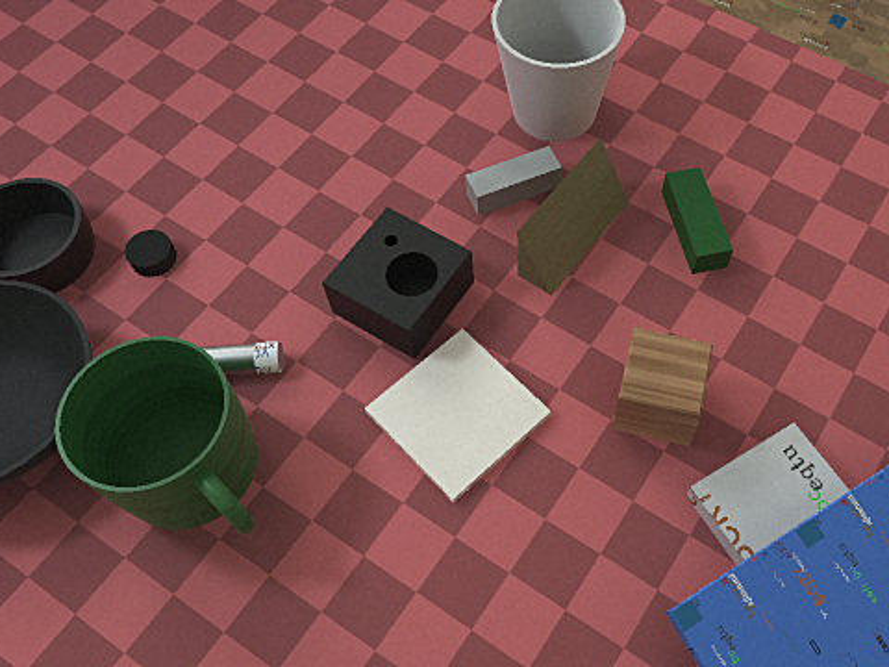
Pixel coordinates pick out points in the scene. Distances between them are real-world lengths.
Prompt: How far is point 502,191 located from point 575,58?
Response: 5 inches

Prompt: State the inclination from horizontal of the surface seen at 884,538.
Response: 10°

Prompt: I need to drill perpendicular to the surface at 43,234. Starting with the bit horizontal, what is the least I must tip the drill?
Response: 90°

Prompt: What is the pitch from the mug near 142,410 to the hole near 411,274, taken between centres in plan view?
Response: 6 inches

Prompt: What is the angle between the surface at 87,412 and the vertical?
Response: 2°

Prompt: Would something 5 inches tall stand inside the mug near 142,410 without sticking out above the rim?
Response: no

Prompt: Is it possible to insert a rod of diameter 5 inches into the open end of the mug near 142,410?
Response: no

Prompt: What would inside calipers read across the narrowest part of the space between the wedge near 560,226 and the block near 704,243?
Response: 1 inch

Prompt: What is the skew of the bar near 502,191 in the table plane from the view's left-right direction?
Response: 22°

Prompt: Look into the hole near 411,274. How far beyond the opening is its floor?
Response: 1 inch

